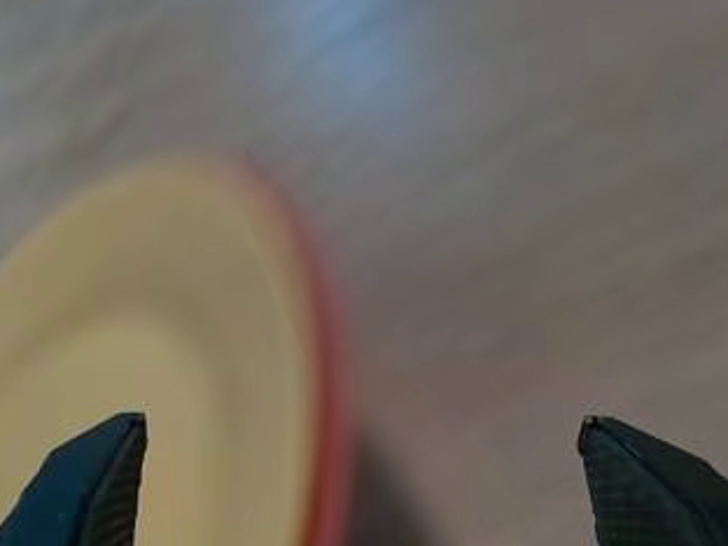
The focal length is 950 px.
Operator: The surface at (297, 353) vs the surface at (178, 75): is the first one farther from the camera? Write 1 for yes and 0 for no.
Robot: 0
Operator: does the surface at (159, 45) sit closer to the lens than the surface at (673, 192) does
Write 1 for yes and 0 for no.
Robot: 0
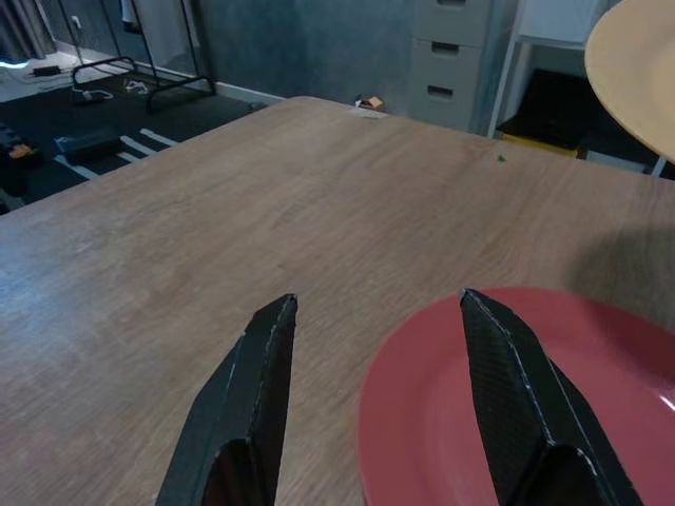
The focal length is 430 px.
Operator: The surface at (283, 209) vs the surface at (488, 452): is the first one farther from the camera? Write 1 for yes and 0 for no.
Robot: 1
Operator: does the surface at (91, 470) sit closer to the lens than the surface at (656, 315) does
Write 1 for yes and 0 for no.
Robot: 1
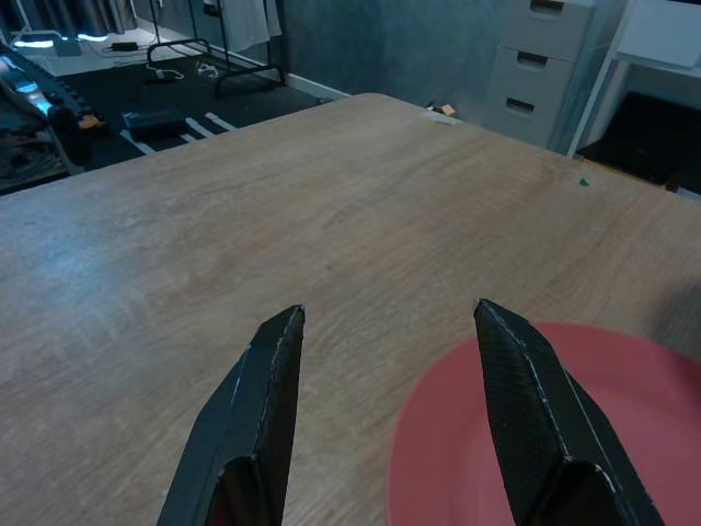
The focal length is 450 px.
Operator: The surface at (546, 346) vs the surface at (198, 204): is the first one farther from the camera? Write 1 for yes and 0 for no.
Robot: 0
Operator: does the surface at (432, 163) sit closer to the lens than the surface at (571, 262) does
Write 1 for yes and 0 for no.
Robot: 0
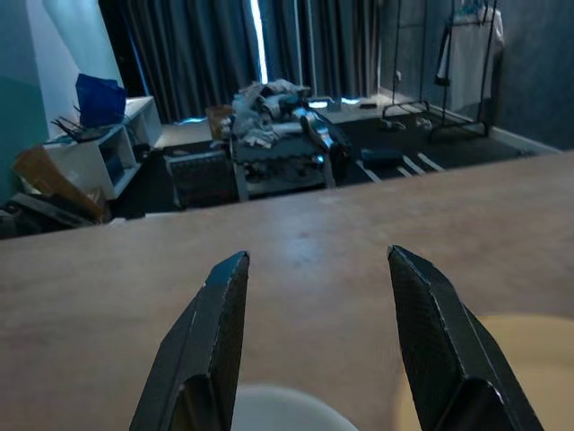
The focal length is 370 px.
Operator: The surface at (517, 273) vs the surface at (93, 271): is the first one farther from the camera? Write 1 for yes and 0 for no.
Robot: 0
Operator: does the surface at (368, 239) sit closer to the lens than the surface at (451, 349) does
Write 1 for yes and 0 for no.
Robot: 0
